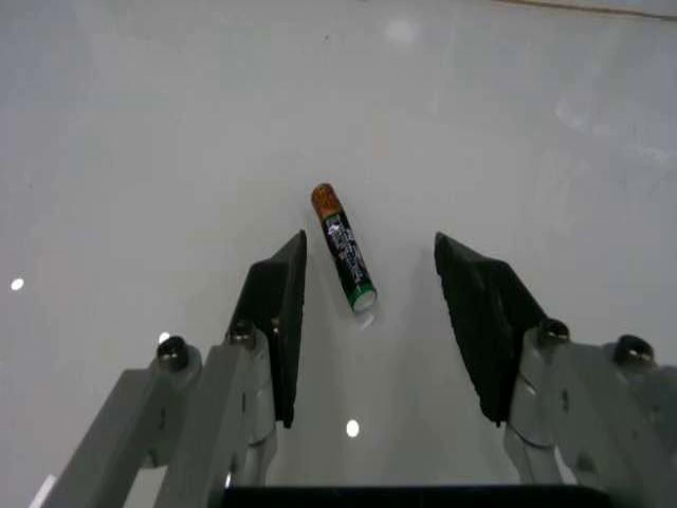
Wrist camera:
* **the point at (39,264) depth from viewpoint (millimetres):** 133
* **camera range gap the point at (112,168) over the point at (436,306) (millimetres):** 37
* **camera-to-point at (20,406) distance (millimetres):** 108
